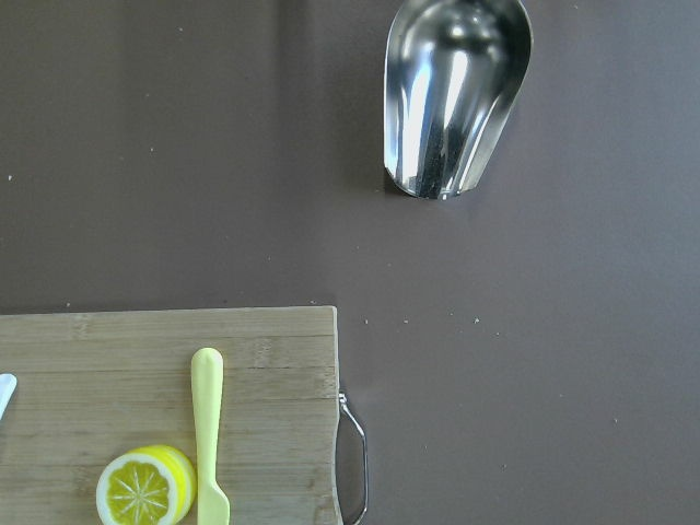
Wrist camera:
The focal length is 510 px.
distance camera point [633, 433]
A: 36.3 cm
B: 24.8 cm

A

depth of the scoop at [458, 93]
A: 35.4 cm
B: 23.1 cm

A

Give me the depth of the cutting board at [132, 372].
A: 36.3 cm
B: 64.2 cm

A

What is the distance between the camera and point [89, 467]?
A: 36.0 cm
B: 63.8 cm
C: 113.0 cm
D: 20.3 cm

A

